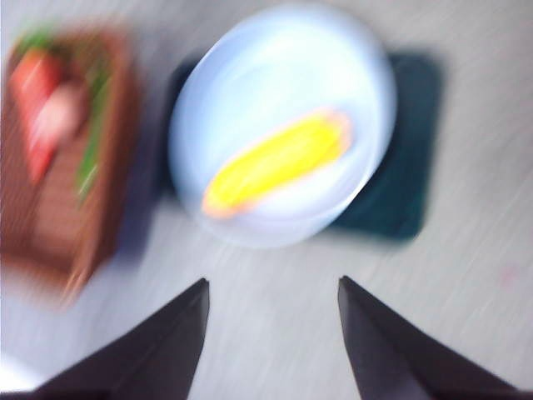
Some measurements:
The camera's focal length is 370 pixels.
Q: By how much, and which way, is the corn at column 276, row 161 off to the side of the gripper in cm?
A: right: 0.2
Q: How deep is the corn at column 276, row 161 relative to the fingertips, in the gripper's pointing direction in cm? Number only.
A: 17.0
